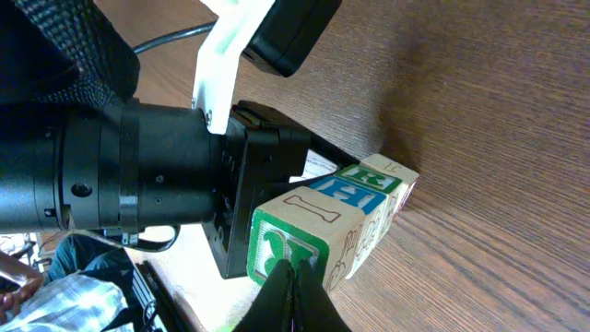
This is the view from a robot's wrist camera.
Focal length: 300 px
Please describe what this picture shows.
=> A black robotic gripper is positioned around a row of light-coloured toy blocks with green and blue letters, above a brown wood-grain surface.
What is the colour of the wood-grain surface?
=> Brown
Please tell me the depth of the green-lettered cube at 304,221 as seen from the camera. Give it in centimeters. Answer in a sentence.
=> The green-lettered cube at 304,221 sits about 9.8cm away.
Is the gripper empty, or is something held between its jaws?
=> Something is held
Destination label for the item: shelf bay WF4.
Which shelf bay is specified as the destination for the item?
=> WF4
